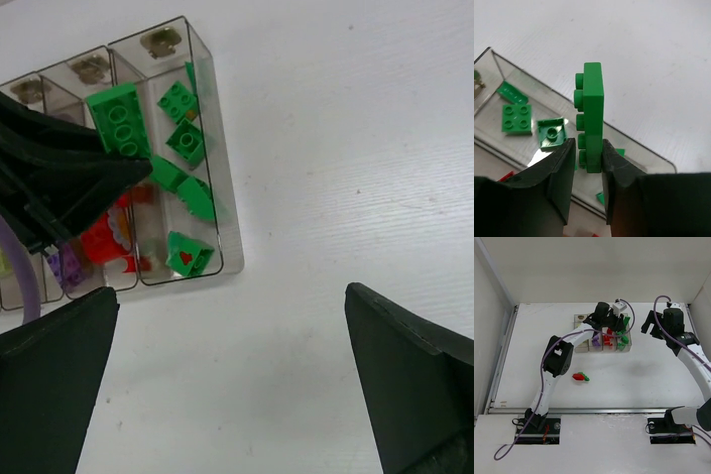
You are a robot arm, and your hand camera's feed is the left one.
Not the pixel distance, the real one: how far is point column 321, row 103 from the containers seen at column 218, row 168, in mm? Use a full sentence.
Point column 321, row 103 and the containers seen at column 218, row 168 are 113 mm apart.
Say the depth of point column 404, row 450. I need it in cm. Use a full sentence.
The estimated depth of point column 404, row 450 from the camera is 9.4 cm.
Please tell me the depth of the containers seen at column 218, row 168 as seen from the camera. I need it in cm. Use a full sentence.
The z-distance from the camera to the containers seen at column 218, row 168 is 36.9 cm.
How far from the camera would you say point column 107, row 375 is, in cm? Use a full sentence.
The distance from the camera to point column 107, row 375 is 41.4 cm.
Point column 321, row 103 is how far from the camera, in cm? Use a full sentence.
From the viewpoint of this photo, point column 321, row 103 is 36.8 cm away.
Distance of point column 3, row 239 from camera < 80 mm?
nope
